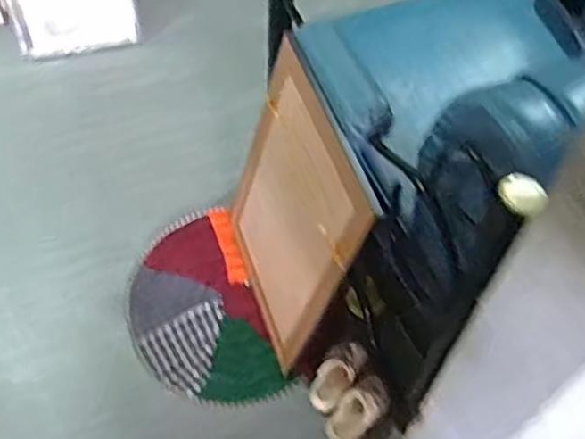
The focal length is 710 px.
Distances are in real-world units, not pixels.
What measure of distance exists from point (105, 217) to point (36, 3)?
68.9 centimetres

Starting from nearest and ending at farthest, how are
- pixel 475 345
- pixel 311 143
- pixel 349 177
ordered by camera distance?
1. pixel 475 345
2. pixel 349 177
3. pixel 311 143

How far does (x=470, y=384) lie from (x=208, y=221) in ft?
3.04

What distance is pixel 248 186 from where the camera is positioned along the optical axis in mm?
1589

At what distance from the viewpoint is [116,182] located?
1.77 metres

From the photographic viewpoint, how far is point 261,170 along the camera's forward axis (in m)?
1.50

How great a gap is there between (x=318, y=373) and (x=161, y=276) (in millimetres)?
434

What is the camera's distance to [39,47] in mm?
2035

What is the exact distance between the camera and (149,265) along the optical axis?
164.8cm

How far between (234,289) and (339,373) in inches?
13.28

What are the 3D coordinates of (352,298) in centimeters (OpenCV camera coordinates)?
(12.9, 17.0, 151.6)

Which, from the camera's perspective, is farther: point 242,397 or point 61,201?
point 61,201

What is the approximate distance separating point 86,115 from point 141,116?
148 millimetres

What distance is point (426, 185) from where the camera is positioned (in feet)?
3.46

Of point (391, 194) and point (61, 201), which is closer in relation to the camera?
point (391, 194)

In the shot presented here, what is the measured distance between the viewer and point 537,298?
0.74 m

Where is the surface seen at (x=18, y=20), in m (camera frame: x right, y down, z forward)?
(-0.762, -0.551, 1.989)

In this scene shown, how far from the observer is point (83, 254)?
5.452 ft

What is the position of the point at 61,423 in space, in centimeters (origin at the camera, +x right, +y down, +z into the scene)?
(-45.9, 40.6, 142.3)

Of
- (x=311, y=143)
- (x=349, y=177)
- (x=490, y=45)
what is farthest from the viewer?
(x=490, y=45)

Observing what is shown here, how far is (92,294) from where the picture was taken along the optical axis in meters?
1.60

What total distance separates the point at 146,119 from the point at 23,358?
707mm

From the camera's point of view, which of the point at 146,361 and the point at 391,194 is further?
the point at 146,361
